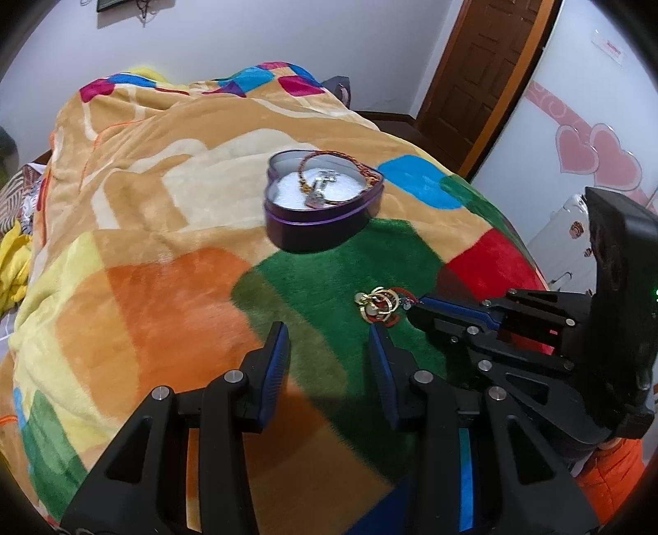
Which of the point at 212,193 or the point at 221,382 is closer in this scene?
the point at 221,382

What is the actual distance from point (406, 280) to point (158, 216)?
0.21 meters

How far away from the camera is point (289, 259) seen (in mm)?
177

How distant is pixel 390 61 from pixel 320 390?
2.06 m

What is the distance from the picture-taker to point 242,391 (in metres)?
0.07

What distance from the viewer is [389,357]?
93mm

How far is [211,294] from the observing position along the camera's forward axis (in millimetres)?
142

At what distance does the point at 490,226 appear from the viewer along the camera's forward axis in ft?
0.78

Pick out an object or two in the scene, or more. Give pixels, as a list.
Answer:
- braided bracelet (341, 159)

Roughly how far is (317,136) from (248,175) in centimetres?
11.5

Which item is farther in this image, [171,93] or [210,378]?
[171,93]

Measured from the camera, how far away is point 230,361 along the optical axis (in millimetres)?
108

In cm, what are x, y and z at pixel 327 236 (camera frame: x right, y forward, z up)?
(-0.2, 17.5, 2.0)

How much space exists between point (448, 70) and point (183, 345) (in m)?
2.26

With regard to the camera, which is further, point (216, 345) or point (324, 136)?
point (324, 136)

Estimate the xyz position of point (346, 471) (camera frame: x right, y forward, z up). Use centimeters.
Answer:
(0.8, 9.1, -9.8)

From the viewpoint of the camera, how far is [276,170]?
20.2cm

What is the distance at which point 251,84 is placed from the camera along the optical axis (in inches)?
21.78
